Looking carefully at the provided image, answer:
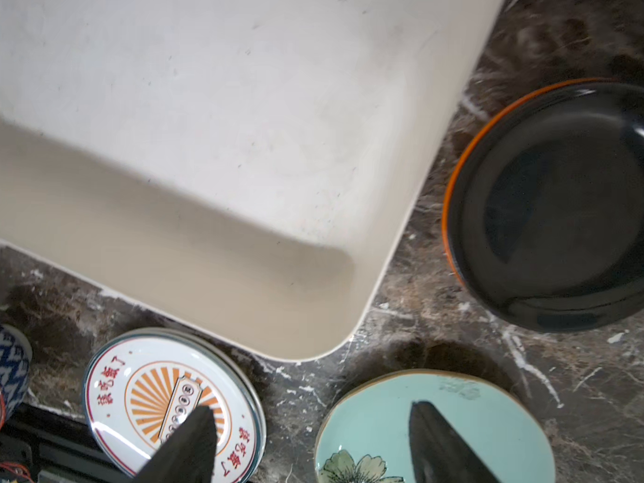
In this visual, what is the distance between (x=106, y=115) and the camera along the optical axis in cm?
24.3

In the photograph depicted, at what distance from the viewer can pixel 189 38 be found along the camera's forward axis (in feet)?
0.726

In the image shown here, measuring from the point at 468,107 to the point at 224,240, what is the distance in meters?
0.206

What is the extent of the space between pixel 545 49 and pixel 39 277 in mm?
453

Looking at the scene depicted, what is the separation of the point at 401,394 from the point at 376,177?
17.2 centimetres

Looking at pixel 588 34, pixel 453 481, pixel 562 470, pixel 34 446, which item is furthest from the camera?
pixel 34 446

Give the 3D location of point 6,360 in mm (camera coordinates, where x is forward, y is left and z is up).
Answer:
(274, 286, -100)

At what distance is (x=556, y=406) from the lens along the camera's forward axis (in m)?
0.265

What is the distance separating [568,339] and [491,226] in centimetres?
11.2

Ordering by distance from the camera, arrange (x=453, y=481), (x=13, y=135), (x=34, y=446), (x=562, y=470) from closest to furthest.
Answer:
(x=453, y=481) → (x=13, y=135) → (x=562, y=470) → (x=34, y=446)

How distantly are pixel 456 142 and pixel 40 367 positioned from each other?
1.492 feet

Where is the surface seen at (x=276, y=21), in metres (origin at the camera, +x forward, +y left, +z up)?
(0.212, 0.031, 0.140)

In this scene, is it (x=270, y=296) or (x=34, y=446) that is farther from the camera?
(x=34, y=446)

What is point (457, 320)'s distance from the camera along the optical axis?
256 mm

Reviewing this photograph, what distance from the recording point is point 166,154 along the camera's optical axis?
0.245 m

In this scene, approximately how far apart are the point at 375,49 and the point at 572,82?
118mm

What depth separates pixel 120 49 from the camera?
0.751ft

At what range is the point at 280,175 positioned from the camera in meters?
0.239

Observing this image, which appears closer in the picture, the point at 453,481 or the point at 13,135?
the point at 453,481

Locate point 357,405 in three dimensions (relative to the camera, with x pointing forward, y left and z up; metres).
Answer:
(0.268, -0.030, -0.132)

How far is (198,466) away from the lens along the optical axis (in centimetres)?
8.0

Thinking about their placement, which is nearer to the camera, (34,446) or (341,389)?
(341,389)

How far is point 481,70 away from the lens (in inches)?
8.25
